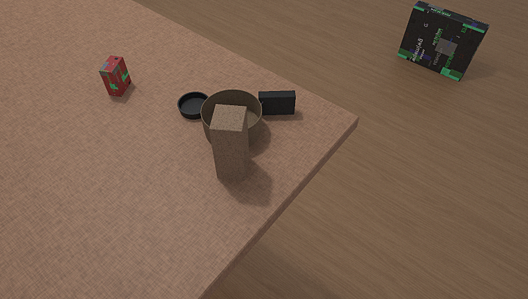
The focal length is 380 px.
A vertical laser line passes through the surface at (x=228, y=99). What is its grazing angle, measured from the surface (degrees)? 1°
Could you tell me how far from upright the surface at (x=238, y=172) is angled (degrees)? 0°
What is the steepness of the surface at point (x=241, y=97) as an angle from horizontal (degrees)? 89°
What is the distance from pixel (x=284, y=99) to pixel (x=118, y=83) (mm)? 305 millimetres
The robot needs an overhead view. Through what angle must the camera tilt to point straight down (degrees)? 39°
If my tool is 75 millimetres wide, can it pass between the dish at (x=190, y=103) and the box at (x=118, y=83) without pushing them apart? Yep
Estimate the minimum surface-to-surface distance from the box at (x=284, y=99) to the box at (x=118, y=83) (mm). 257 millimetres
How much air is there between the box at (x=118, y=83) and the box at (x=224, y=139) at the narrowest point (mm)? 240 millimetres
